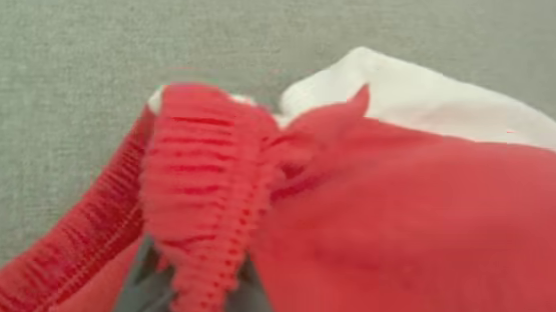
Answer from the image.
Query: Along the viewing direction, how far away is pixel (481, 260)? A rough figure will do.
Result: 0.15 metres
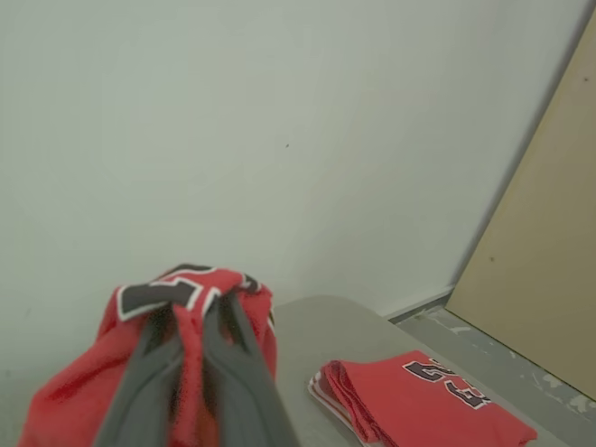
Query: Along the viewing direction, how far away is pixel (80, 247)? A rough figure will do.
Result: 0.50 metres
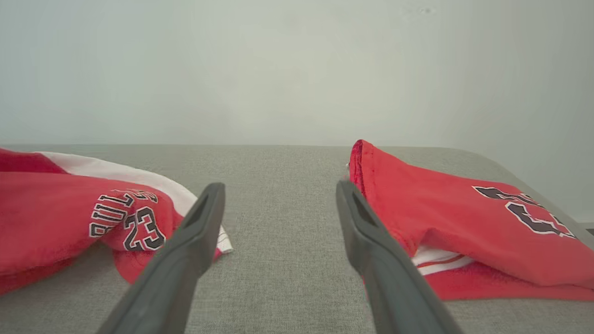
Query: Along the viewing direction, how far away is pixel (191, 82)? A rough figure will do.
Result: 0.55 metres
